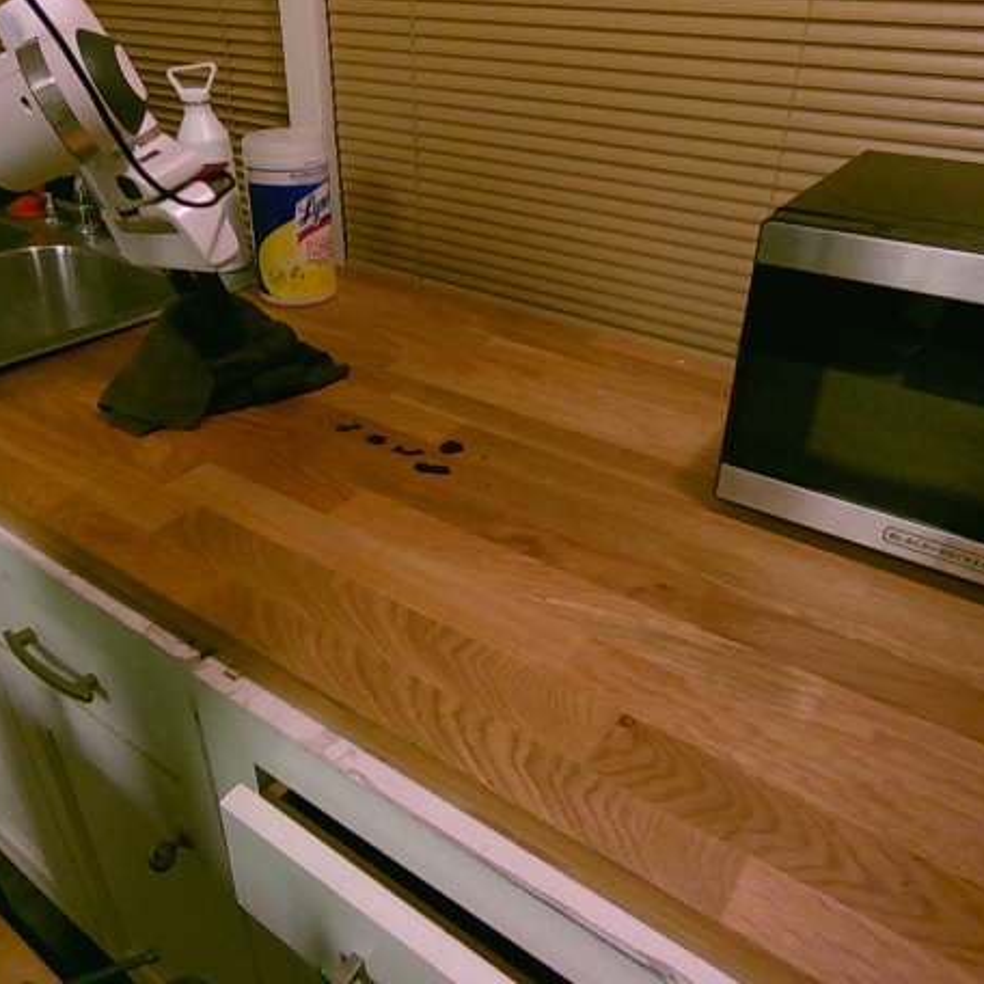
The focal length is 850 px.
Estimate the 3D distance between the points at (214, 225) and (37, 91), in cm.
17.3
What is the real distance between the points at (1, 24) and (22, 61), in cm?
9.7
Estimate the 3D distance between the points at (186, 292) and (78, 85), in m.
0.265
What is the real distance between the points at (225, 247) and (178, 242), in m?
0.050
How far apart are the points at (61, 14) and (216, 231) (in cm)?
20.1
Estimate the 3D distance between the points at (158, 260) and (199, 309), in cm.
6.9
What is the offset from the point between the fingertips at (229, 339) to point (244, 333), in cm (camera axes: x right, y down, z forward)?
2.1, -0.4, -2.1
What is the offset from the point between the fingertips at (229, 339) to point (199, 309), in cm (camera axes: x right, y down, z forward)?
-2.9, -3.1, -1.0
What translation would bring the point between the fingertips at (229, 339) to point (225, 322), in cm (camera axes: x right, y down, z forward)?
0.7, -1.1, -4.2
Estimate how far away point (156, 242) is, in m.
0.831
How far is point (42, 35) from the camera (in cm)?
65.8
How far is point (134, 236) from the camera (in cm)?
86.0
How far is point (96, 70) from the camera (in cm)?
65.2
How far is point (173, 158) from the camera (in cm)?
75.6
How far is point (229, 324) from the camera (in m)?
0.877
